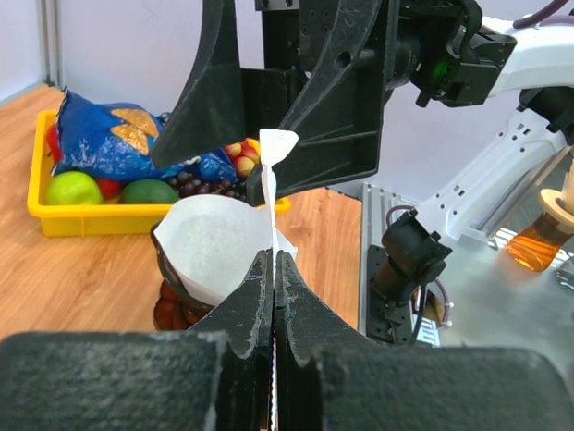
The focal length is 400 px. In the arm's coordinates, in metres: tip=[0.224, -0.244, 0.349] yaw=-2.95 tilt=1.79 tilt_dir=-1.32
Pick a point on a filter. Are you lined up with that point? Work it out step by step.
Filter: at (272, 177)
Spot straight below the gripper: below the image
Error right in the image ≈ -0.003 m
Error up in the image ≈ 0.047 m
Image right, in the arm's axes = (cos(yaw), sin(yaw)) = (cos(-2.95), sin(-2.95)) = (-0.982, -0.190)
Image up, in the arm's axes = (-sin(yaw), cos(yaw)) = (0.190, -0.982)
Move = error right × image right + error up × image up = -0.003 × (-0.982, -0.190) + 0.047 × (0.190, -0.982) = (0.012, -0.046) m
Target = tip + move = (0.224, -0.244) + (0.012, -0.046) = (0.236, -0.290) m
Length of the move = √(0.012² + (-0.046)²) = 0.048 m
Lined up (within 0.02 m)? 0.048 ≥ 0.02, so no
